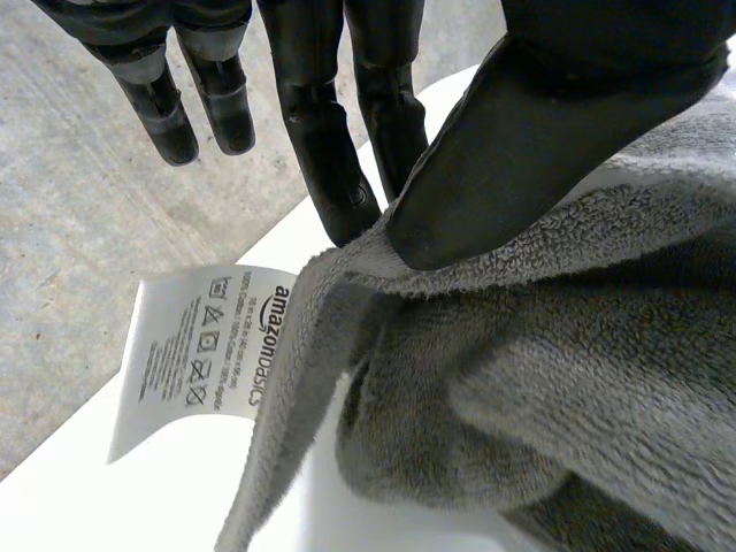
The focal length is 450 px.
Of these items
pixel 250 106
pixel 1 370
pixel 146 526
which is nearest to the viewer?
pixel 146 526

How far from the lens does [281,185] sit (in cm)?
76.1

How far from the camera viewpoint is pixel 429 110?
0.809 m

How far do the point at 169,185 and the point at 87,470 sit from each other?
386 millimetres

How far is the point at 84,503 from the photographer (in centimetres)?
37.3

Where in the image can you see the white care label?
(201, 345)

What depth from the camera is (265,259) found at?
0.643m

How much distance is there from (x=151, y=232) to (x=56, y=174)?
0.128 meters

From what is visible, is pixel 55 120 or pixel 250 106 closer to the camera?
pixel 55 120

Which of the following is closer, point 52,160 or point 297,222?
point 52,160

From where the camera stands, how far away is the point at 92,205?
0.578 m

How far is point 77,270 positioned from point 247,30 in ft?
1.483

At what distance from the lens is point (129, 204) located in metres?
0.607

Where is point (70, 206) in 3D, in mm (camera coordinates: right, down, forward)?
(-375, -92, 562)

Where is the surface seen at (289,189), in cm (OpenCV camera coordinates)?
(-13.6, -15.5, 77.1)

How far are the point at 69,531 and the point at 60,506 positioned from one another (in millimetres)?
53

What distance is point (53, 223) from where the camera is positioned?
0.550m

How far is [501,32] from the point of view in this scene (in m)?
1.194
